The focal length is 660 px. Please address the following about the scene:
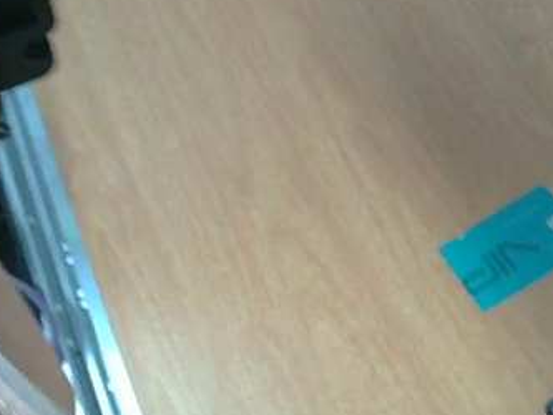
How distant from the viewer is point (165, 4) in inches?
23.18

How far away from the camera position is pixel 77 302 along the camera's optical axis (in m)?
0.499

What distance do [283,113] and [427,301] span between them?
0.606ft

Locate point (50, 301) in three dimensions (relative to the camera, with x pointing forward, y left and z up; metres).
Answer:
(0.504, 0.179, -0.074)

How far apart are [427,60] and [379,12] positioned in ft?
0.199

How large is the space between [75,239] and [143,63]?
0.166 meters

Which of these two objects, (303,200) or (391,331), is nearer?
(391,331)

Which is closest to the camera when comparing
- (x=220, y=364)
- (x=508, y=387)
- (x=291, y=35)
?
(x=508, y=387)

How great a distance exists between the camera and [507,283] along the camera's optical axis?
440mm

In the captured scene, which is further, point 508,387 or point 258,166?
point 258,166

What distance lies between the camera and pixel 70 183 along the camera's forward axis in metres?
0.539

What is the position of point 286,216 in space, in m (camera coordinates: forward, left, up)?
(0.489, -0.007, -0.007)

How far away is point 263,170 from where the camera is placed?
0.507 metres

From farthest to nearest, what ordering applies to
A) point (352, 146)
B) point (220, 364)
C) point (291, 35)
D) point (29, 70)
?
point (291, 35)
point (352, 146)
point (220, 364)
point (29, 70)

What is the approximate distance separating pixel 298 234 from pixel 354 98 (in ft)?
0.385

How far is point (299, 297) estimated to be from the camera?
46.4cm

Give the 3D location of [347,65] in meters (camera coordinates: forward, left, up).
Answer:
(0.527, -0.056, 0.112)

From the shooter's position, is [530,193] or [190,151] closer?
[530,193]

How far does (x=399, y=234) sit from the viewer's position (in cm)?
46.7

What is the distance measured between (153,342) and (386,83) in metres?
0.264

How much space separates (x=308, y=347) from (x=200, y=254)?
0.109 metres

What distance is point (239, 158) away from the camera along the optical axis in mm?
515

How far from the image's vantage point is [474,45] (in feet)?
1.675
